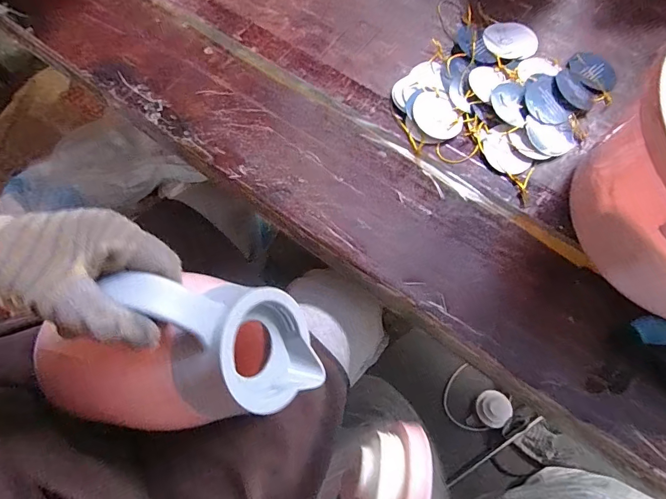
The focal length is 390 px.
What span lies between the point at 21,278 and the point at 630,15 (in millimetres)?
617

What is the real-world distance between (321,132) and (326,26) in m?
0.146

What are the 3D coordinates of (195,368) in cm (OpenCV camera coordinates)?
(-8.9, 7.7, 24.9)

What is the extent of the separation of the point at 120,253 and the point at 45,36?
1.275 ft

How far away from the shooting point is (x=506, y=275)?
0.340 m

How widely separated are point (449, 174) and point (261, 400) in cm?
26.5

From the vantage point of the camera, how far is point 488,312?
32.9cm

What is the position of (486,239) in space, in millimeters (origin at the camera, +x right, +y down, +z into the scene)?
(140, -9, 352)

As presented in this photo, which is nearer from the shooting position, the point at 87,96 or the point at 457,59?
the point at 457,59

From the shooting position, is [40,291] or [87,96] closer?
[40,291]

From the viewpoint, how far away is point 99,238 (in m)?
0.220

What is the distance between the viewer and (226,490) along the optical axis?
338 millimetres

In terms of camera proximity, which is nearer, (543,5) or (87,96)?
(543,5)

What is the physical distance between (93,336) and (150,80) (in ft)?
1.062

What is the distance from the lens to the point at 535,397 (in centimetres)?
31.6

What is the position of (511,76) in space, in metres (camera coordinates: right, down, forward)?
(0.183, -0.178, 0.397)

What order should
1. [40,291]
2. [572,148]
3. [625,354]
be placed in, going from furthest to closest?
1. [572,148]
2. [625,354]
3. [40,291]

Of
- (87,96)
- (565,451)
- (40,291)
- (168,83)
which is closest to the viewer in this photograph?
(40,291)

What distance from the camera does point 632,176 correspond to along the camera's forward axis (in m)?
0.282

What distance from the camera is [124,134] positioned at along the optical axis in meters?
0.902

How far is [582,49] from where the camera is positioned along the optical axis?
1.399ft

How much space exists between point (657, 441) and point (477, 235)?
0.671 ft

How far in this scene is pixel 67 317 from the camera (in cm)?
20.5
